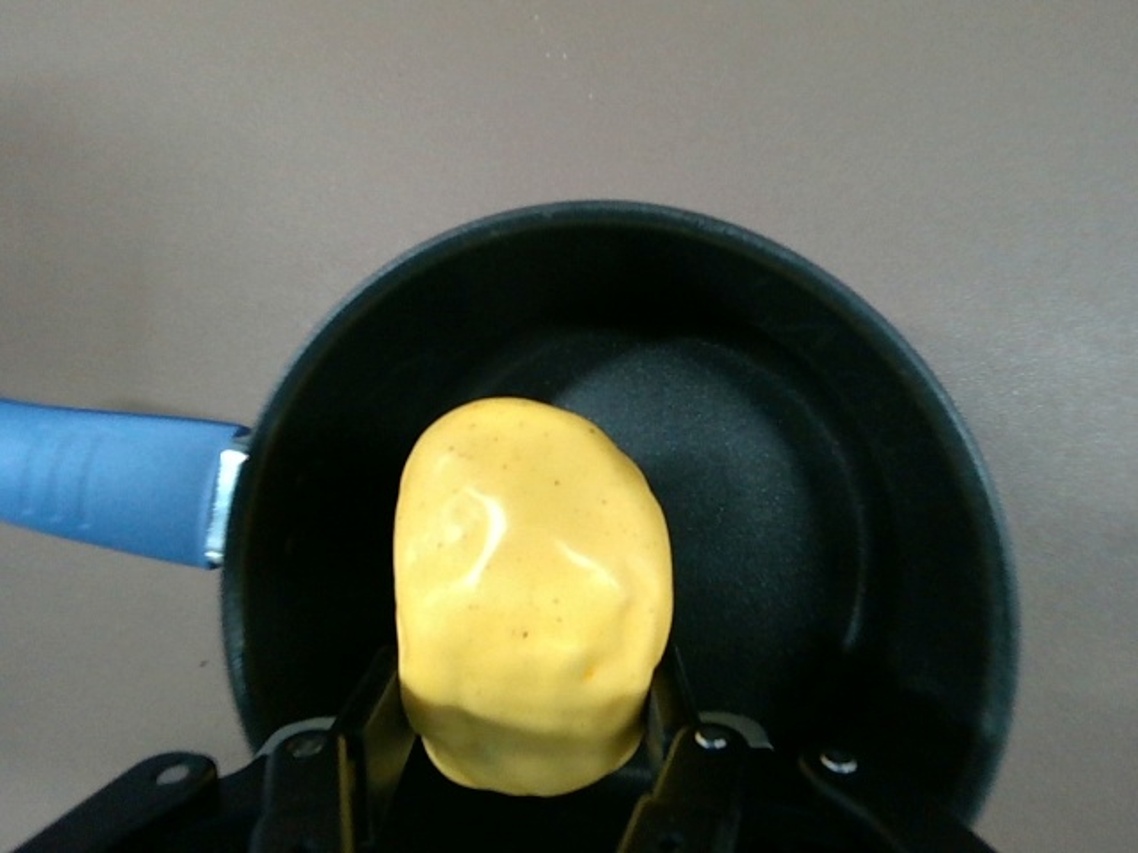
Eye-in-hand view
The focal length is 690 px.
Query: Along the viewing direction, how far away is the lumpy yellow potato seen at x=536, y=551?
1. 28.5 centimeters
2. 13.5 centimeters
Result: 2
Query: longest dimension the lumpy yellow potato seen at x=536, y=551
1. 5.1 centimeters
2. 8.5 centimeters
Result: 2
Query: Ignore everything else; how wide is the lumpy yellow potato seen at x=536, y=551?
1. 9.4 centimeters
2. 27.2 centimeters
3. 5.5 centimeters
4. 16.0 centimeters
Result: 3
